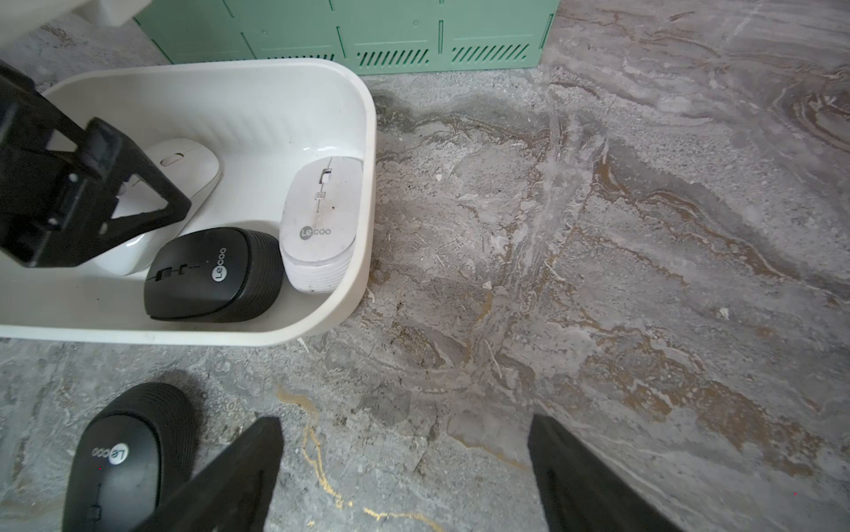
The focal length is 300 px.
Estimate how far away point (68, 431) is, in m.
0.200
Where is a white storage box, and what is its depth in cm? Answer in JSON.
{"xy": [276, 113], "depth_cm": 22.5}
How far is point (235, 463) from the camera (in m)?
0.071
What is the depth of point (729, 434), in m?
0.166
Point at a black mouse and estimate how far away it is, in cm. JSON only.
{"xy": [134, 457], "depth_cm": 16.3}
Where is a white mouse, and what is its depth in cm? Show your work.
Position in the image: (323, 196)
Edge pixels: (310, 292), (327, 158)
Apparent size = sqrt((327 - 310)^2 + (292 - 158)^2) = 135 px
Real size: about 9.6 cm
Distance = focal length * real size / apparent size = 300 * 9.6 / 135 = 21.3 cm
